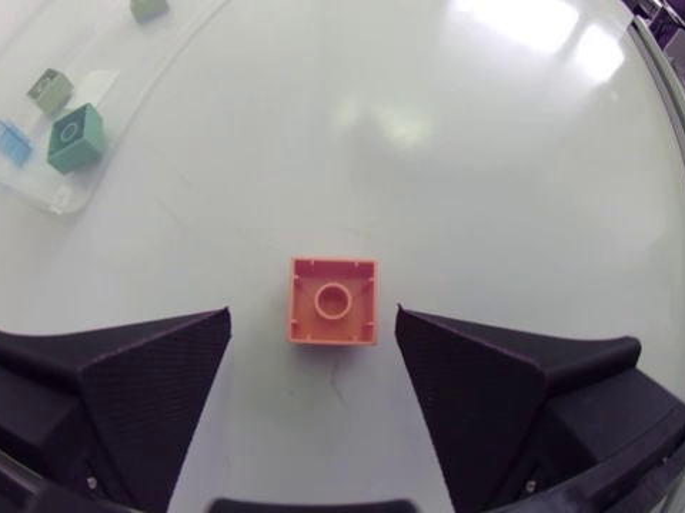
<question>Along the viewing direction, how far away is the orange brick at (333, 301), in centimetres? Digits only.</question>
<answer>12.0</answer>
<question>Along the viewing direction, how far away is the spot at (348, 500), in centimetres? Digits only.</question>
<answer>11.4</answer>
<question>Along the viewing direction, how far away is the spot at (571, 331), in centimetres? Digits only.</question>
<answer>13.7</answer>
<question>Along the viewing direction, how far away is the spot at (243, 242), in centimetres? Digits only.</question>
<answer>14.1</answer>
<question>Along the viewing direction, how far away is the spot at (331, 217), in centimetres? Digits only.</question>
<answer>14.5</answer>
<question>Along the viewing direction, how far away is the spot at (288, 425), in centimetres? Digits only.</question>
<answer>12.2</answer>
